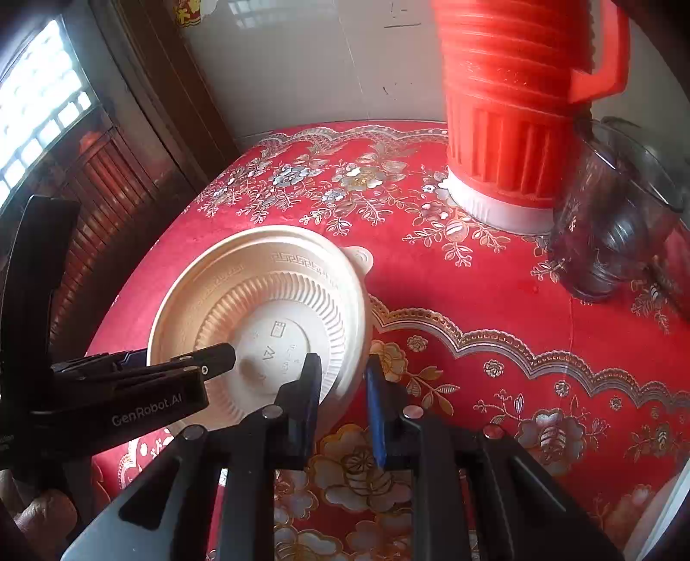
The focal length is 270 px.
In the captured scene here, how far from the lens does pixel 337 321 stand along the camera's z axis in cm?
16.2

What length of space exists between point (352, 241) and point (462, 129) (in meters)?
0.127

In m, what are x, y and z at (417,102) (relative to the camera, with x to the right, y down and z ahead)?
(0.111, -0.280, 0.307)

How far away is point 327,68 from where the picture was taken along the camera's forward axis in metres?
0.314

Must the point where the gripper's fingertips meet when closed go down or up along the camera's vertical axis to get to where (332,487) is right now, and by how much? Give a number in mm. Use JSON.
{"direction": "down", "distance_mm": 72}

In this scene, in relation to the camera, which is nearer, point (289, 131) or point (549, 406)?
point (549, 406)

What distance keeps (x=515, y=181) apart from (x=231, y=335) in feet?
0.779

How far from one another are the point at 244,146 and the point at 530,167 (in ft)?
2.050

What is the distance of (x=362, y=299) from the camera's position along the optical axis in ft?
0.405

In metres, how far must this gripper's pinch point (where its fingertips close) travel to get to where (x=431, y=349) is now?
0.057

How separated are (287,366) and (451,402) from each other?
10.3 centimetres

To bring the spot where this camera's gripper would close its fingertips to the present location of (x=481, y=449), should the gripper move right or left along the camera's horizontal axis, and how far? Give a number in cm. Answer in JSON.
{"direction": "right", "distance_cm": 4.0}

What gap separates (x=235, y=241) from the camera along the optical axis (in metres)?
0.174

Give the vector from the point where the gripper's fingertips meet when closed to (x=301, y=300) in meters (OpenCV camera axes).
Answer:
(-0.029, -0.031, 0.055)

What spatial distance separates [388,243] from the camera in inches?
8.10

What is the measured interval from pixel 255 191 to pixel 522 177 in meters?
0.301

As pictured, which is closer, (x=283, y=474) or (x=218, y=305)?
(x=283, y=474)

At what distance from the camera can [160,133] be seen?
41.8cm

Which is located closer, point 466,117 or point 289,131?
point 466,117

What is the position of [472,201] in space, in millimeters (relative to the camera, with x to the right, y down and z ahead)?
(106, -73, 189)

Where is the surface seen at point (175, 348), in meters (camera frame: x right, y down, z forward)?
(-0.116, 0.039, 0.156)

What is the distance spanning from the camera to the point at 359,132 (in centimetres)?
34.2

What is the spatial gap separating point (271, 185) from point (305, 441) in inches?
12.39

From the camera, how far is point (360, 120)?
0.370 m

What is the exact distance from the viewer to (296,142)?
378mm

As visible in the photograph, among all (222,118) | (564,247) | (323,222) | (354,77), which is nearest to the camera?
(564,247)

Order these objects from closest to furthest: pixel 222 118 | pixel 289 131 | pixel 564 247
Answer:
pixel 564 247 → pixel 289 131 → pixel 222 118
